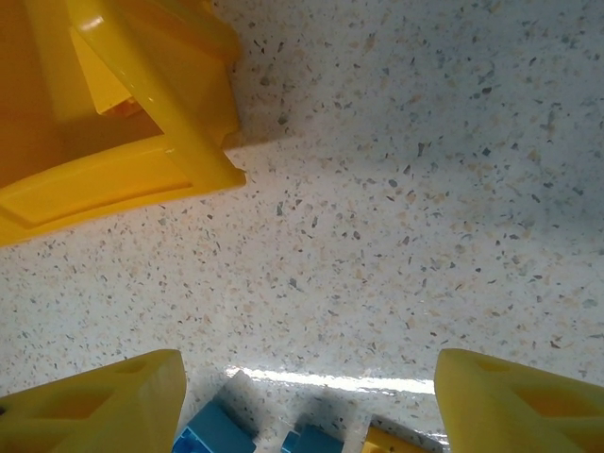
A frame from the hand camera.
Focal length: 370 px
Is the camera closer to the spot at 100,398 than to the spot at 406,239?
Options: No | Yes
Yes
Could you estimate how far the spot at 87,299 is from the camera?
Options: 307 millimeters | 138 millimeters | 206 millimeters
206 millimeters
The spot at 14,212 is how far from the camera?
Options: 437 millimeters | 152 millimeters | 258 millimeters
152 millimeters
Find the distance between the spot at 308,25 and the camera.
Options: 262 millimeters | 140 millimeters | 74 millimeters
140 millimeters
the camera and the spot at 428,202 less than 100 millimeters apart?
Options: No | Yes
No
